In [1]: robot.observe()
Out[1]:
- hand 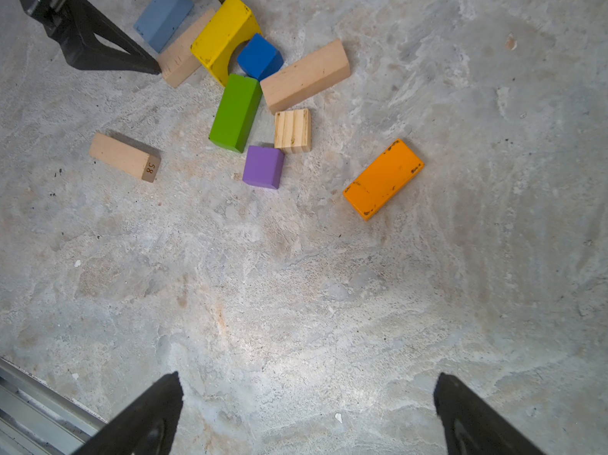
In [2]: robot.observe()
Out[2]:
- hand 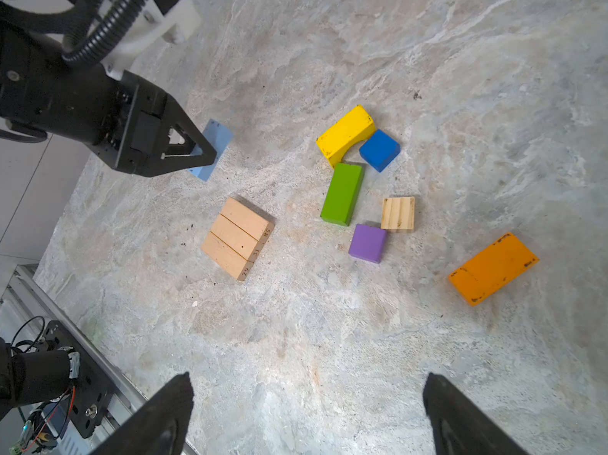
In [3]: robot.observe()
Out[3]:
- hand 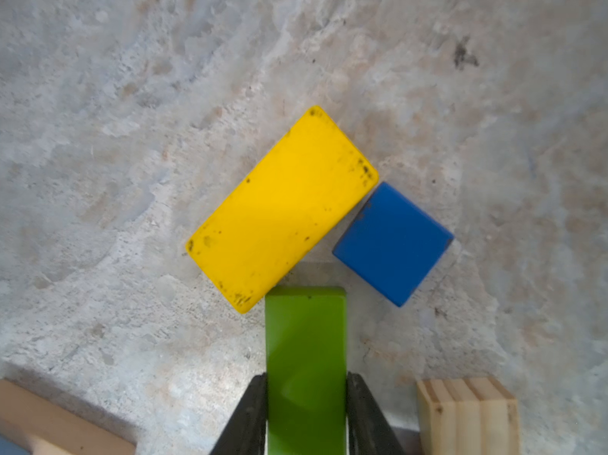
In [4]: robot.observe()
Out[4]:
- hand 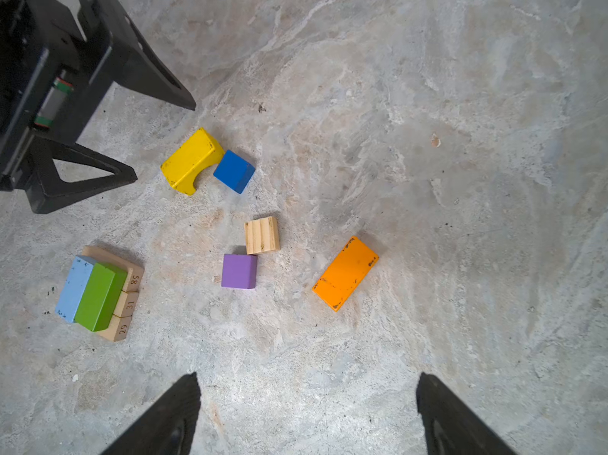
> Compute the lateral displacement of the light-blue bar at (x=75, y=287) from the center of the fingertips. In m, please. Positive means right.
-0.24
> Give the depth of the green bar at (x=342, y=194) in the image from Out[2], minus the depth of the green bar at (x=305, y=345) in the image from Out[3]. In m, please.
0.18
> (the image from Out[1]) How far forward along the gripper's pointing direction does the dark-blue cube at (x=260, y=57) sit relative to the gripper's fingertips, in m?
0.21
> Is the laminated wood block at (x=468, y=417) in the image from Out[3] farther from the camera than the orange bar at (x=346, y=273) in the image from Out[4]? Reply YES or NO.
NO
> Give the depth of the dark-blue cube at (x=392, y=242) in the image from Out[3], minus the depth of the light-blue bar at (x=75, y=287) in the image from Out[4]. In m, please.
-0.18
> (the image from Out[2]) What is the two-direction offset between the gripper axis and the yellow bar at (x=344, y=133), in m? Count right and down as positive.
(0.04, -0.06)
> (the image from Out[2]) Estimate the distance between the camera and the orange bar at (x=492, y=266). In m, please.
0.21
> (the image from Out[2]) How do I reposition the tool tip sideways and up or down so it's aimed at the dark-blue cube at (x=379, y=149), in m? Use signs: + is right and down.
(0.08, -0.05)
